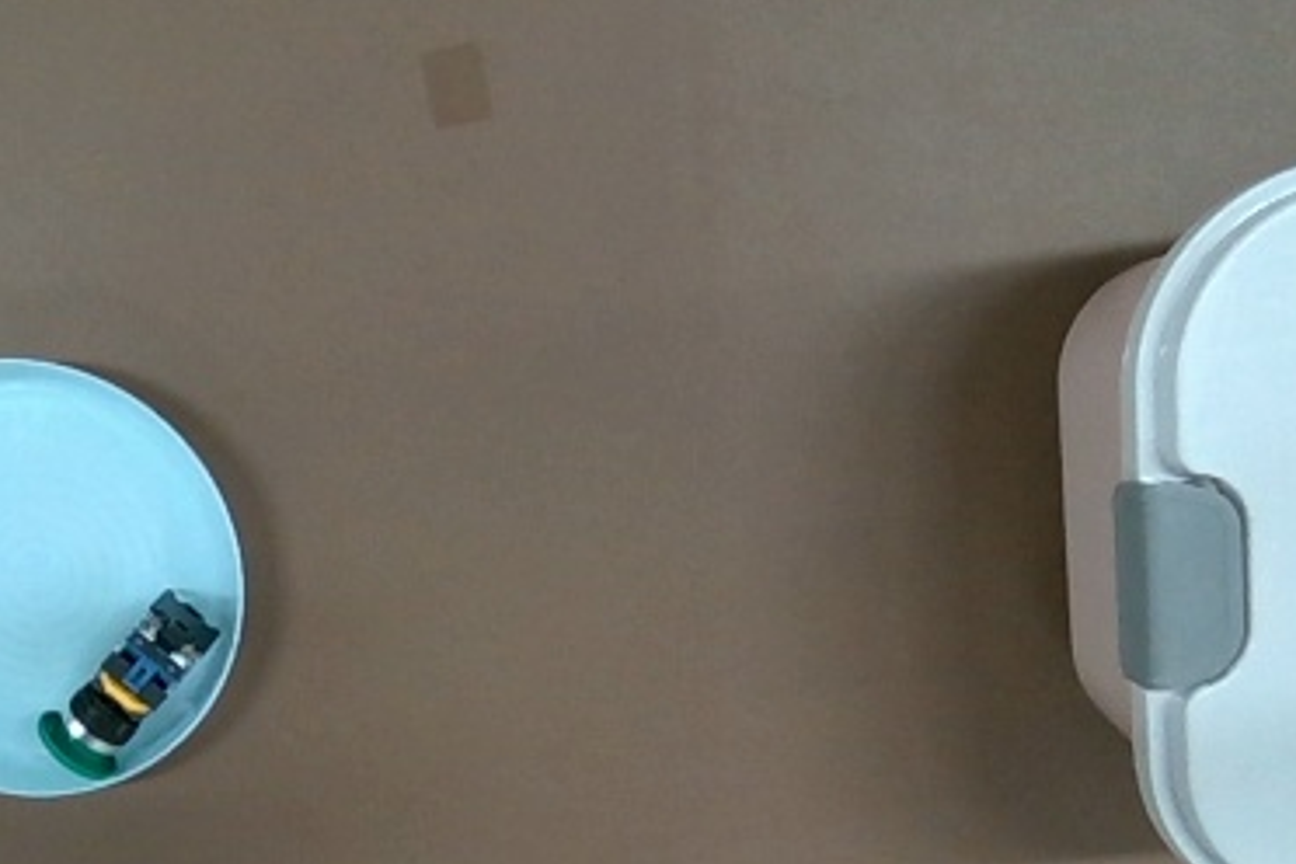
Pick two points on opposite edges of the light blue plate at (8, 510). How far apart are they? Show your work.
True size ≈ 18.4 cm
Edges: (24, 360), (24, 796)
Size in pixels = 796 − 360 = 436 px
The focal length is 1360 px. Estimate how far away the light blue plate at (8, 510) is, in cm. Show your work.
Depth = focal length × true size / size in pixels = 1360 × 18.4 / 436 = 57.4 cm
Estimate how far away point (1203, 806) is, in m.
0.42
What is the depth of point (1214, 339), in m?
0.40
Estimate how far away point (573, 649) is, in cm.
57.2
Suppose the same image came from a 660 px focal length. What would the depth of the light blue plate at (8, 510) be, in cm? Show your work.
Depth = focal length × true size / size in pixels = 660 × 18.4 / 436 = 27.9 cm
